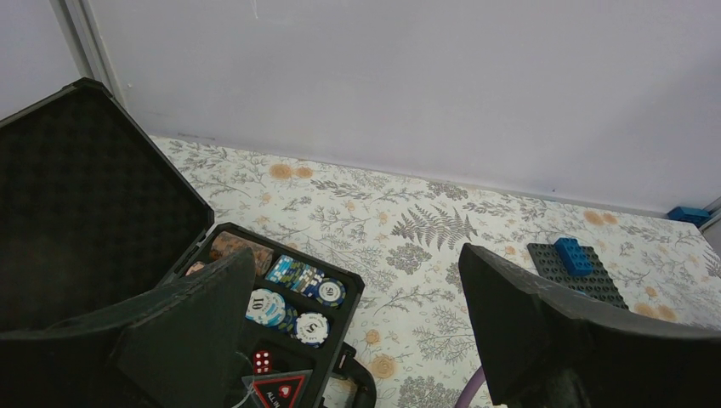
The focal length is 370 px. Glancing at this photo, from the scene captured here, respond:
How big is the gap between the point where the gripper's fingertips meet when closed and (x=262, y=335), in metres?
0.29

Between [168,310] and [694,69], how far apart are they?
0.76 m

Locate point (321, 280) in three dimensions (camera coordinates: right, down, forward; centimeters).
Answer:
(-5.0, 8.8, 44.7)

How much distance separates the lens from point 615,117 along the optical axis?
615mm

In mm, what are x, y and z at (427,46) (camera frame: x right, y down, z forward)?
(93, -233, 524)

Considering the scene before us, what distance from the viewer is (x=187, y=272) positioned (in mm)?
412

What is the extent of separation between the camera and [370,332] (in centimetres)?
47.6

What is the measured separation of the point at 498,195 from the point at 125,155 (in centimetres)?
61.2

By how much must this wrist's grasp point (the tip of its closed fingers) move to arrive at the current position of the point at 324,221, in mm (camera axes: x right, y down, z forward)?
(-58, 3, 434)

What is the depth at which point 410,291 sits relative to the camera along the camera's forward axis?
529 mm

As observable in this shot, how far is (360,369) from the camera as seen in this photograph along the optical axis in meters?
0.41

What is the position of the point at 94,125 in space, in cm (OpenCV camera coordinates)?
(-28.0, -8.6, 37.8)

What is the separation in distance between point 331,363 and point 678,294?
0.63 metres

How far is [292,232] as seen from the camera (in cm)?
55.8

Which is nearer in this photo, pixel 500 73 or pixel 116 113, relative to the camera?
pixel 116 113

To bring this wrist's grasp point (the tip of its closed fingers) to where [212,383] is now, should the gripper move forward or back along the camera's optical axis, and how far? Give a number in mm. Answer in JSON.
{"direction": "back", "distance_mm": 42}

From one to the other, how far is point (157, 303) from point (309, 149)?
1.973 ft

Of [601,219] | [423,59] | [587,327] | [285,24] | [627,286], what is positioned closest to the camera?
[587,327]

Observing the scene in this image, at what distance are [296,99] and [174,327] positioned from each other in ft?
1.79

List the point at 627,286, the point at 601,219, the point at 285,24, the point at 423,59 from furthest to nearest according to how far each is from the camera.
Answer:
the point at 601,219, the point at 627,286, the point at 423,59, the point at 285,24

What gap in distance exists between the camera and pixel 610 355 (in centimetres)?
6.0

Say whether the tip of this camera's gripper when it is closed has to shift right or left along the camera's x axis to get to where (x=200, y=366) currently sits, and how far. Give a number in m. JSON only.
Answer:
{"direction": "left", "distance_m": 0.043}

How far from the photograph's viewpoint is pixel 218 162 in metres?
0.62

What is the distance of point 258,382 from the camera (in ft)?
1.19

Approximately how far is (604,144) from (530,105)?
0.18 metres

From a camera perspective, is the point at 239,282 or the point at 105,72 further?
the point at 105,72

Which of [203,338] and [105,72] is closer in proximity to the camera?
[203,338]
